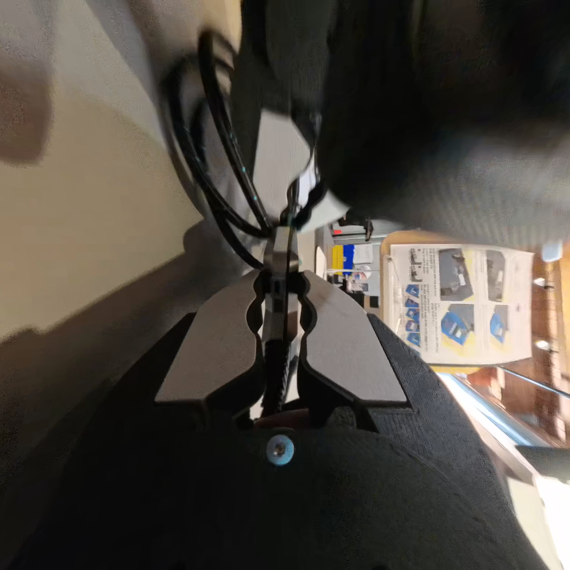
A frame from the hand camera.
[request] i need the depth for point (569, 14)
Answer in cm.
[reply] about 3.2 cm
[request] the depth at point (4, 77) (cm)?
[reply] about 6.5 cm
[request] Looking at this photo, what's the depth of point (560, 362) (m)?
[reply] about 2.635 m
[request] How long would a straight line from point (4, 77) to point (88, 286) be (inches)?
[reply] about 2.4 in
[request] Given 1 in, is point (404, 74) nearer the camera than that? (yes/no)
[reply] no
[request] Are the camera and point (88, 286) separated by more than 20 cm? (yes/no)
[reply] no
